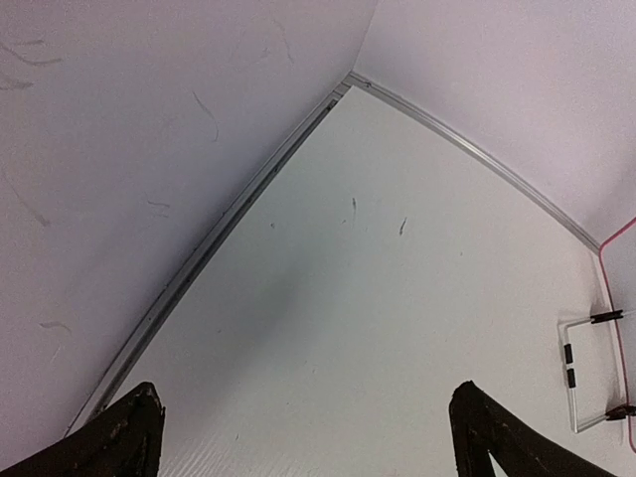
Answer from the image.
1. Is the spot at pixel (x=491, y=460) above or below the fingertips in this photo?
below
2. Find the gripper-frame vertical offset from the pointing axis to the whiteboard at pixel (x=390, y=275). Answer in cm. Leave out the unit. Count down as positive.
10.6
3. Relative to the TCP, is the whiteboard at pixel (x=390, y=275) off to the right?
yes
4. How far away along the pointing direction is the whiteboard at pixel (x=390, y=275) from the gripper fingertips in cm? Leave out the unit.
23.7
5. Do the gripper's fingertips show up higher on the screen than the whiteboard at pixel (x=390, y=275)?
no
